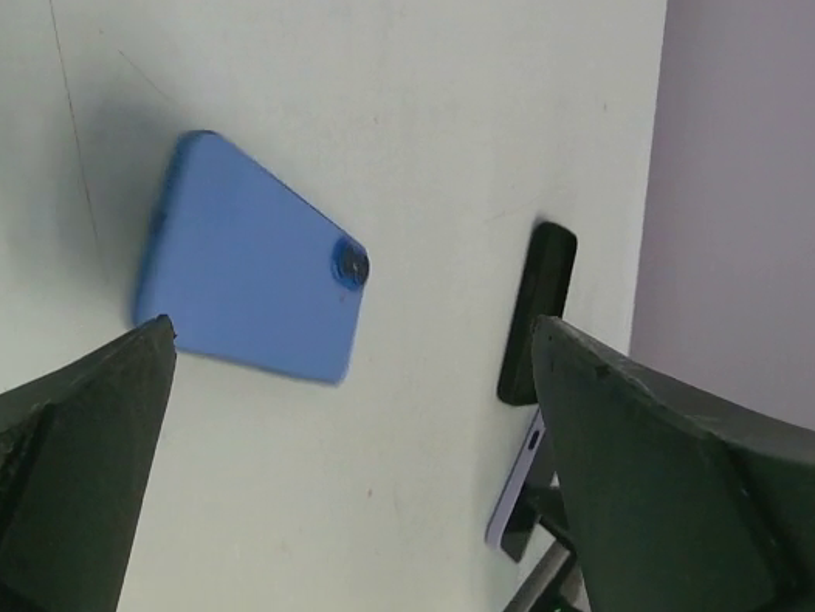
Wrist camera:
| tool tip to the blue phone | 11.5 cm. |
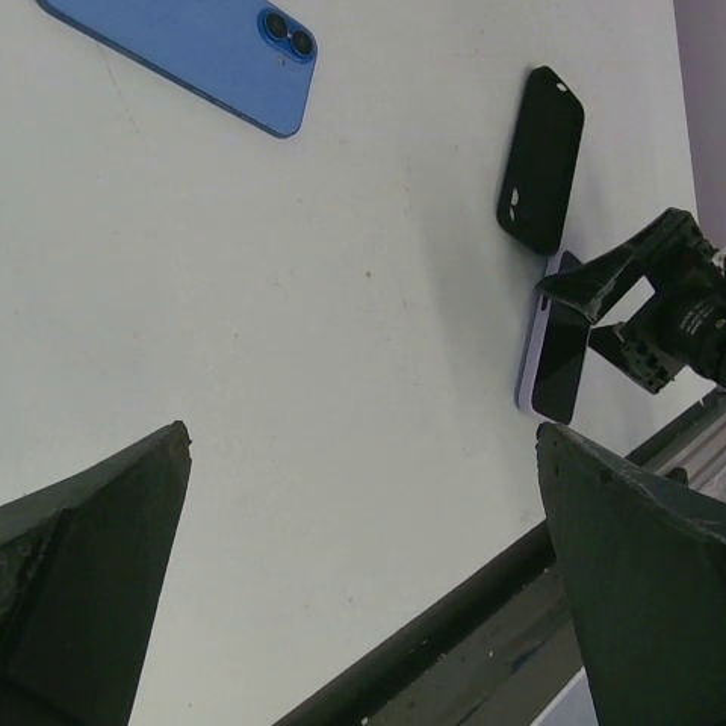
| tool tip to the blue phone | 27.3 cm. |
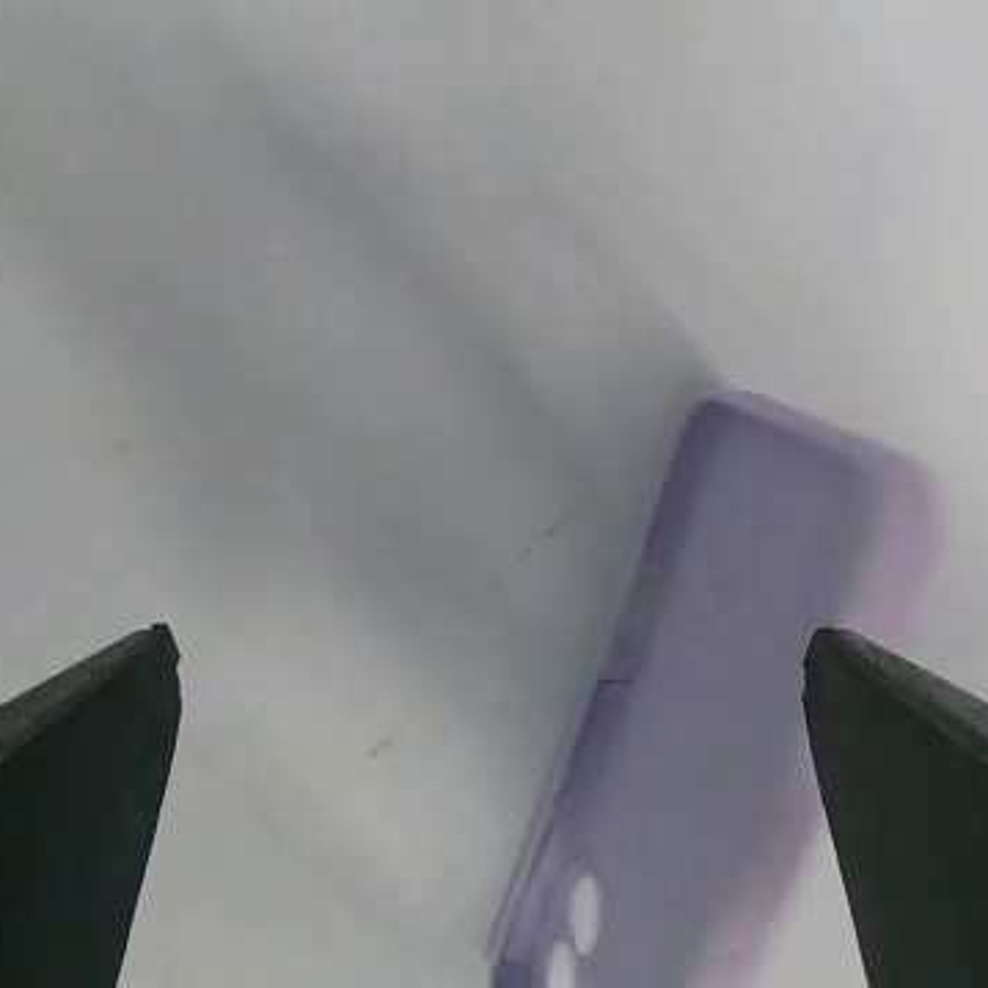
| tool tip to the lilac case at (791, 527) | 10.5 cm. |
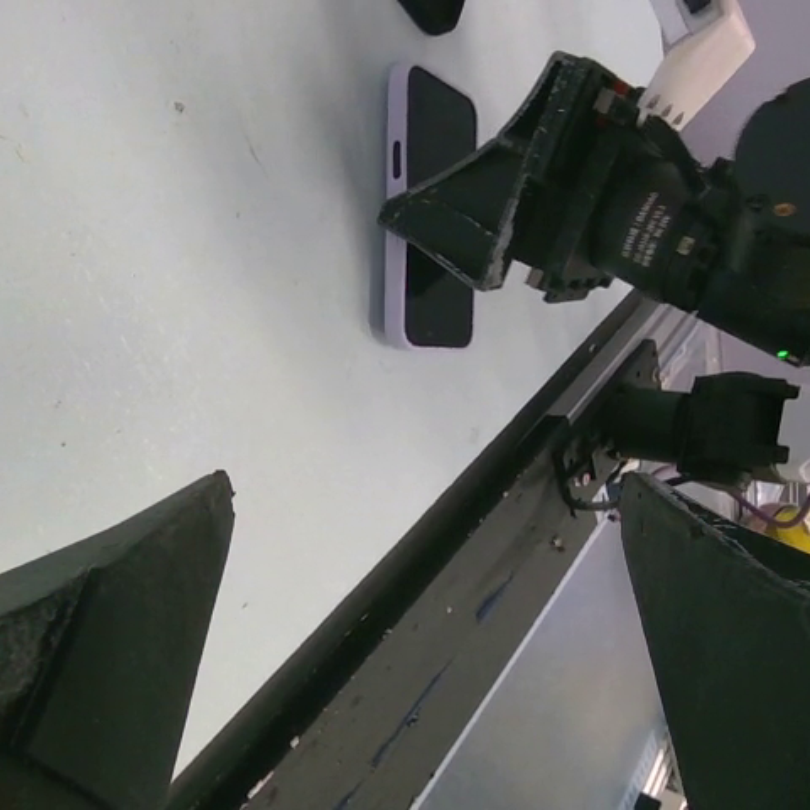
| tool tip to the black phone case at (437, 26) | 31.0 cm. |
